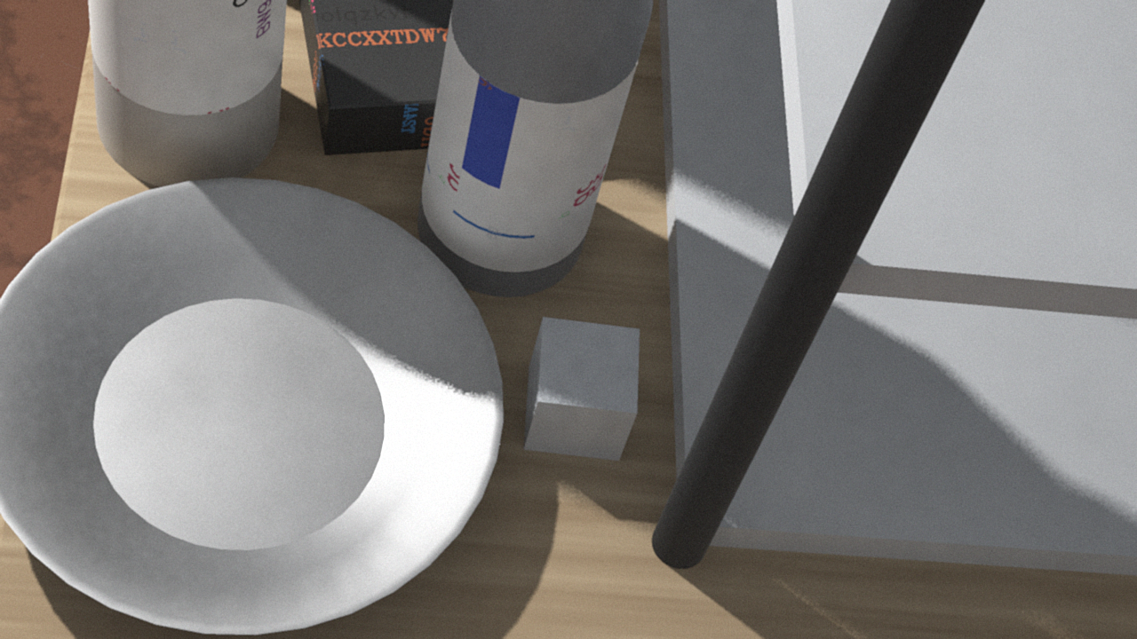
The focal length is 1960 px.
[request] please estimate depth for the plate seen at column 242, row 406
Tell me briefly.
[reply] Close to 59.4 centimeters.
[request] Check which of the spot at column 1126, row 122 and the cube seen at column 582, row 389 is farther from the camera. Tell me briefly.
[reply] The cube seen at column 582, row 389 is further.
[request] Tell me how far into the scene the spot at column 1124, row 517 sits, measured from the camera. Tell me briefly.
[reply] Estimated at 61.3 centimeters.
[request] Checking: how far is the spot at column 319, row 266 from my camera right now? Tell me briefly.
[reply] Around 61.7 centimeters.
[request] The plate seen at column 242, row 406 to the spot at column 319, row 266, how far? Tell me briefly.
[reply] Approximately 5.3 centimeters.
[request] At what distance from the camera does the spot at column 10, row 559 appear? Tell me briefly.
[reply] The camera is 56.0 centimeters from the spot at column 10, row 559.
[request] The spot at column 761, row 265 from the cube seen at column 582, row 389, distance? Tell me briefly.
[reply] roughly 9.1 centimeters
